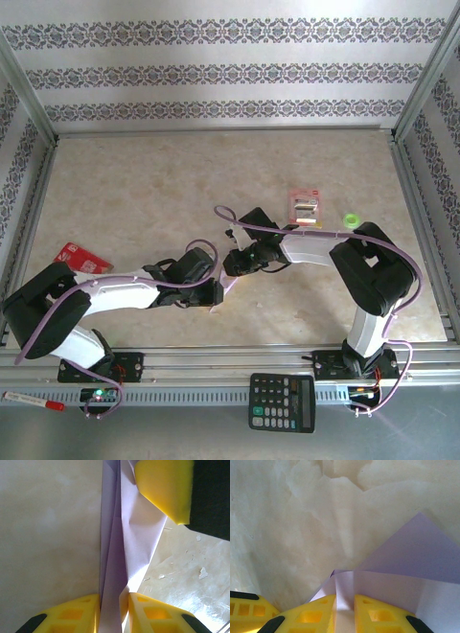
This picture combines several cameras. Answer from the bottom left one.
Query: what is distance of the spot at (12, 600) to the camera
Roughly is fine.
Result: 7 cm.
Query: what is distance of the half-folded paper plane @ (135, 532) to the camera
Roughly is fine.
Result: 9 cm.
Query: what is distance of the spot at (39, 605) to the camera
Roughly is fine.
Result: 8 cm.
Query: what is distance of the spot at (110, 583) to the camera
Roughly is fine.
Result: 9 cm.
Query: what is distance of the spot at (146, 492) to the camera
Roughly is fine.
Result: 8 cm.
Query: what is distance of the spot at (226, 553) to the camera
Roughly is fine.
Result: 17 cm.
